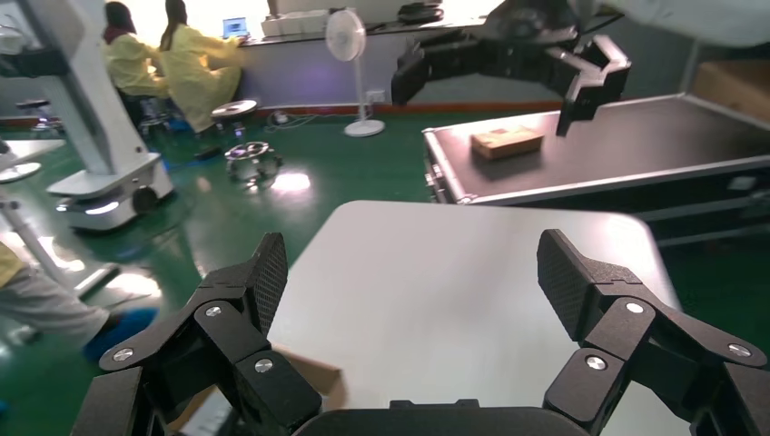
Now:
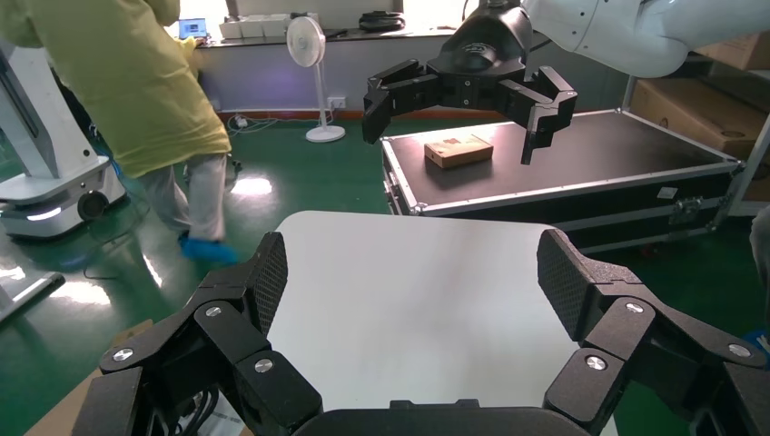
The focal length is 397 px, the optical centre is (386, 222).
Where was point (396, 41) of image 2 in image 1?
[435, 32]
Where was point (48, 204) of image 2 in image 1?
[105, 199]
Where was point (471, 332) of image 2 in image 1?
[542, 327]
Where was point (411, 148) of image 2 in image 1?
[457, 139]
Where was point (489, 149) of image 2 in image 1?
[539, 139]
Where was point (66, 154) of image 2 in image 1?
[121, 152]
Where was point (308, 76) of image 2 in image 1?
[347, 71]
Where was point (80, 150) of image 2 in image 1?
[133, 147]
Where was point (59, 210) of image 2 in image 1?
[115, 204]
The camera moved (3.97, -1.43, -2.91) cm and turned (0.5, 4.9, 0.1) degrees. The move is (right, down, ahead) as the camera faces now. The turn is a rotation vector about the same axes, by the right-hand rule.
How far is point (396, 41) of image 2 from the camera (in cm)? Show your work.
In image 1: (435, 32)
Lens distortion: small
Corrected for the turn = (435, 32) rotated by (-0.5, -4.9, -0.1) degrees = (400, 37)
Disparity in x = 400 - 396 = 4 px, too small to triangulate
Depth by eye ≈ 324.6 cm
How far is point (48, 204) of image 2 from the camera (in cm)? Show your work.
In image 1: (105, 199)
Lens distortion: small
Corrected for the turn = (105, 199) rotated by (-0.5, -4.9, -0.1) degrees = (51, 202)
Disparity in x = 51 - 48 = 3 px, too small to triangulate
Depth by eye ≈ 209.7 cm
